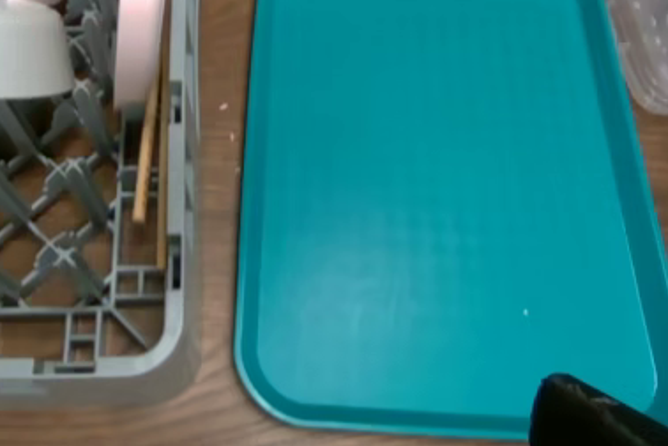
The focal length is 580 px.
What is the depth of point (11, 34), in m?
0.32
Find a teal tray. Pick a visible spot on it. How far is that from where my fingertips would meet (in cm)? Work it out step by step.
Where the fingertips would meet: at (253, 397), depth ≈ 9.5 cm
Teal tray: at (456, 273), depth ≈ 40.4 cm
Forward = object depth - fingertip depth = 40.4 - 9.5 = 30.9 cm
Right of the fingertips ≈ 14.0 cm
Down from the fingertips ≈ 2.3 cm
Straight-line distance = √(forward² + right² + down²) = √(30.9² + 14.0² + 2.3²) = 34.0 cm
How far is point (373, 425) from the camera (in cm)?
34.6
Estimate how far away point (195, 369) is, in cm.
34.9
